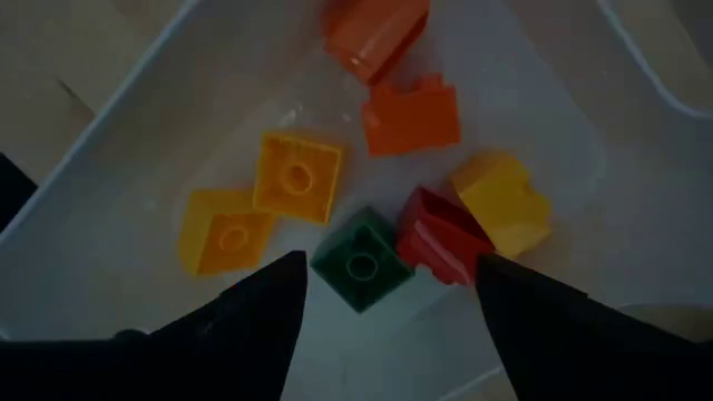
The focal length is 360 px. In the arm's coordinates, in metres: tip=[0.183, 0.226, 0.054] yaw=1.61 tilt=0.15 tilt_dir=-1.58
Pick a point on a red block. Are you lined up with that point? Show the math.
Red block: at (443, 240)
Where the gripper would land: (401, 209)
Error right in the image ≈ 0.016 m
Error up in the image ≈ -0.005 m
Image right, in the arm's axes = (cos(yaw), sin(yaw)) = (cos(1.61), sin(1.61)) = (-0.039, 0.999)
Image up, in the arm's axes = (-sin(yaw), cos(yaw)) = (-0.999, -0.039)
Move = error right * image right + error up * image up = 0.016 * (-0.039, 0.999) + (-0.005) * (-0.999, -0.039) = (0.004, 0.016) m
Target = tip + move = (0.183, 0.226) + (0.004, 0.016) = (0.187, 0.242) m
Length of the move = sqrt(0.004^2 + 0.016^2) = 0.016 m
Lined up (within 0.02 m)? 0.016 < 0.02, so yes
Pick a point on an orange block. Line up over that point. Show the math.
Orange block: at (412, 123)
Where the gripper would land: (401, 209)
Error right in the image ≈ 0.002 m
Error up in the image ≈ 0.037 m
Image right, in the arm's axes = (cos(yaw), sin(yaw)) = (cos(1.61), sin(1.61)) = (-0.039, 0.999)
Image up, in the arm's axes = (-sin(yaw), cos(yaw)) = (-0.999, -0.039)
Move = error right * image right + error up * image up = 0.002 * (-0.039, 0.999) + 0.037 * (-0.999, -0.039) = (-0.037, 0.001) m
Target = tip + move = (0.183, 0.226) + (-0.037, 0.001) = (0.146, 0.227) m
Length of the move = sqrt((-0.037)^2 + 0.001^2) = 0.037 m
Lined up before moving (within 0.02 m)? 0.037 >= 0.02, so no
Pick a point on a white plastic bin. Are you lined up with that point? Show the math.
White plastic bin: at (236, 77)
Where the gripper would land: (401, 209)
Error right in the image ≈ -0.075 m
Error up in the image ≈ 0.051 m
Image right, in the arm's axes = (cos(yaw), sin(yaw)) = (cos(1.61), sin(1.61)) = (-0.039, 0.999)
Image up, in the arm's axes = (-sin(yaw), cos(yaw)) = (-0.999, -0.039)
Move = error right * image right + error up * image up = -0.075 * (-0.039, 0.999) + 0.051 * (-0.999, -0.039) = (-0.048, -0.077) m
Target = tip + move = (0.183, 0.226) + (-0.048, -0.077) = (0.135, 0.149) m
Length of the move = sqrt((-0.048)^2 + (-0.077)^2) = 0.091 m
Lined up (within 0.02 m)? 0.091 >= 0.02, so no
